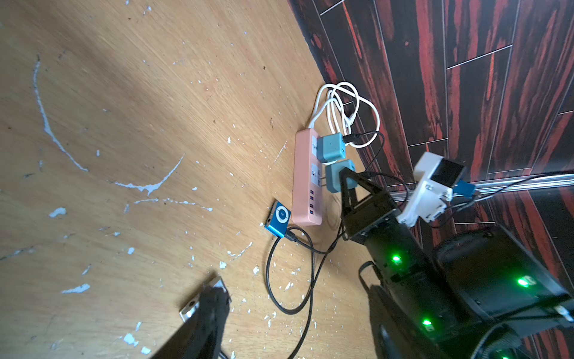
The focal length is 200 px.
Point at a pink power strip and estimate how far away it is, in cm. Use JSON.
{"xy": [305, 210], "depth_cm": 30.6}
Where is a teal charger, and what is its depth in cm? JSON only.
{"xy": [331, 151], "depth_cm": 33.4}
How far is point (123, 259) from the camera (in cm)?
14.6
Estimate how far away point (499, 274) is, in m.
0.162
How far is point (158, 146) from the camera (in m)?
0.175
